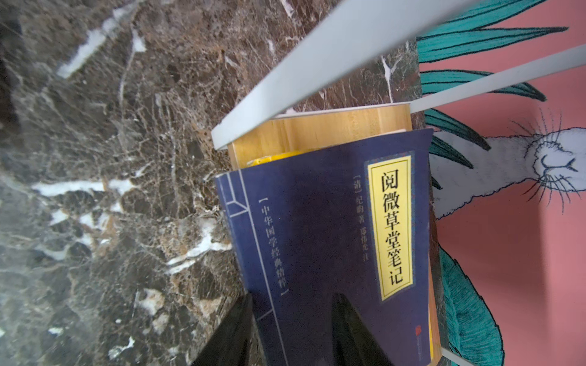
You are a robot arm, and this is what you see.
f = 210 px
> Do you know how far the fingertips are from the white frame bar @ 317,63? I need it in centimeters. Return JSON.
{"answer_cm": 9}
